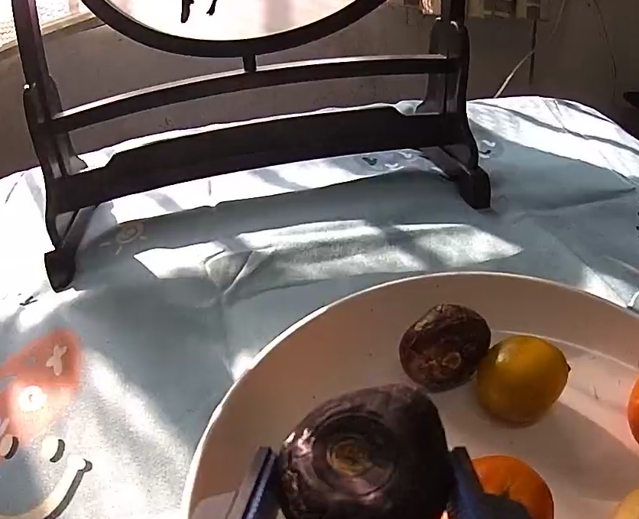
How far away does point (476,355) sit from the point where this was shot? Round it. Spell it out.
twenty centimetres

Depth check: which is nearer the camera, point (258,16) or point (282,141)?
point (258,16)

Find the depth of point (448,95). Round it. Spell it out.
thirty-nine centimetres

What is the distance between the camera and point (169,426)? Round it. Spell it out.
twenty-one centimetres

Estimate how far from the lens point (572,277) is. Round it. Spell it out.
twenty-eight centimetres

Depth to point (536,399), please. Round it. Spell it out.
eighteen centimetres

How much distance lies between point (169,426) and point (448,95), point to point? Round it. Spell it out.
thirty-four centimetres

If you stretched a string from point (536,399) straight to point (282,141), how long would it be? Round it. Spell it out.
twenty-nine centimetres

